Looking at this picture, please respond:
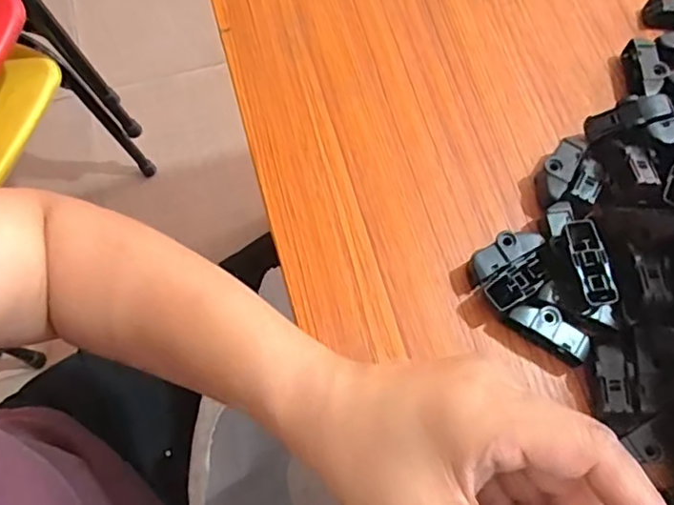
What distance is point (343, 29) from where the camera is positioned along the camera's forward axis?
40.7 centimetres

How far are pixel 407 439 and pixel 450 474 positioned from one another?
0.017 m

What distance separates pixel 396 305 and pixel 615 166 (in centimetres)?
15.0

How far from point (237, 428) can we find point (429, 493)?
12.73 inches

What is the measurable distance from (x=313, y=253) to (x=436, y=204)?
0.082 meters

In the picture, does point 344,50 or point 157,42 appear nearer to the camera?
point 344,50

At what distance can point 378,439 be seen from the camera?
194 mm

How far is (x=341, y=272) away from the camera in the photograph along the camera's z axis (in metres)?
0.341

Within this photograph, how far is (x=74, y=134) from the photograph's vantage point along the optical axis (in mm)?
1131

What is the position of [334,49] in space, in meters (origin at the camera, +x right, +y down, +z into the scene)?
(-0.002, -0.140, 0.400)

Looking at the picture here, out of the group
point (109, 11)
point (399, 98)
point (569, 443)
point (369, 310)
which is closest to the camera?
point (569, 443)

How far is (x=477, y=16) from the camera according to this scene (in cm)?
41.7

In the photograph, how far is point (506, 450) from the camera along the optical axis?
0.179m

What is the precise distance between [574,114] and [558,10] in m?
0.088

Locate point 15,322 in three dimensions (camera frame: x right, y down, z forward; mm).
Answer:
(-156, 34, 282)

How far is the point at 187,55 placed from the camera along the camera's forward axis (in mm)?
1159

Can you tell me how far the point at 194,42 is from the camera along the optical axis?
1.172 meters

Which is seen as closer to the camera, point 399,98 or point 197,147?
point 399,98

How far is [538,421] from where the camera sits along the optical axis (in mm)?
178

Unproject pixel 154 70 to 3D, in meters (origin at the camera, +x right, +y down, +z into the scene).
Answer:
(-0.361, -0.362, 1.151)

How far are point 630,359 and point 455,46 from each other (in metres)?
0.237

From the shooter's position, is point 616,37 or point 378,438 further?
point 616,37

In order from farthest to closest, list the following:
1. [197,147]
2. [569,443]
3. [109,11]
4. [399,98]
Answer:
[109,11]
[197,147]
[399,98]
[569,443]
